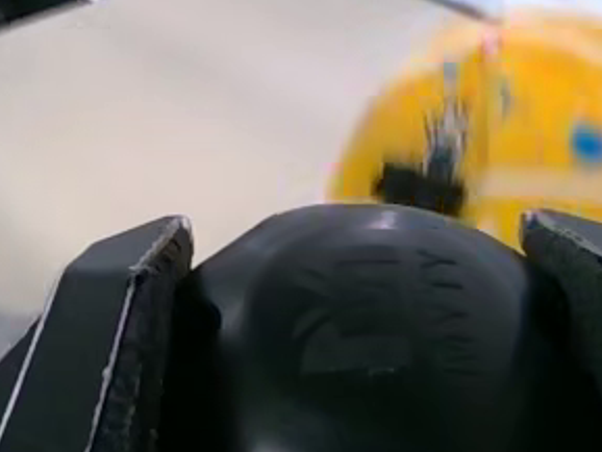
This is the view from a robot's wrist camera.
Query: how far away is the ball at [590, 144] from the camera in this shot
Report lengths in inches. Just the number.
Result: 10.8
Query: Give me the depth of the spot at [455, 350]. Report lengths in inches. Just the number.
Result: 3.0
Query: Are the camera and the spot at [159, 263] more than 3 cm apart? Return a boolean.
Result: True
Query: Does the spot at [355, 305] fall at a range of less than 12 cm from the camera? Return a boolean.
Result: True
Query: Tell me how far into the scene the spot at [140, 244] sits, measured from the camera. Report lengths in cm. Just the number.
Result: 8.5
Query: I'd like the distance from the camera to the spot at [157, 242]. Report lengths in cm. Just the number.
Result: 8.6
